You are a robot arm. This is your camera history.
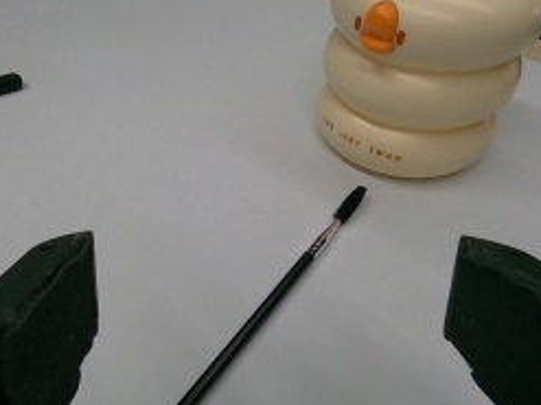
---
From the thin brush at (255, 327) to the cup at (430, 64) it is fourteen centimetres.
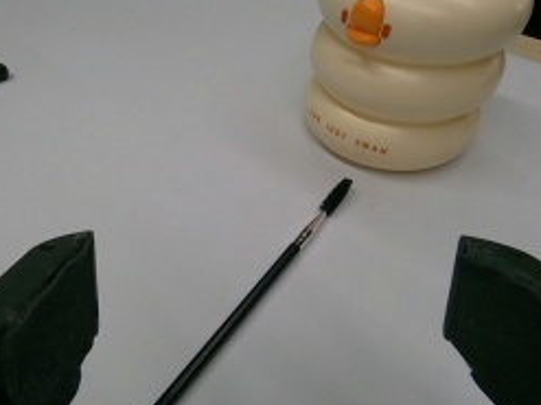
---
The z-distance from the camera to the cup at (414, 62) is twenty-three centimetres.
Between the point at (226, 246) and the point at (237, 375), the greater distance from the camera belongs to the point at (226, 246).
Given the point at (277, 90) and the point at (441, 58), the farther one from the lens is the point at (277, 90).
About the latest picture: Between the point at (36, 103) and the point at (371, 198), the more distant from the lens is the point at (36, 103).
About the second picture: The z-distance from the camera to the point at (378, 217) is twenty-five centimetres.
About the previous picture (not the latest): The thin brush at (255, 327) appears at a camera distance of twenty centimetres.
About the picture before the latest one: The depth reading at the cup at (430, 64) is twenty-three centimetres.
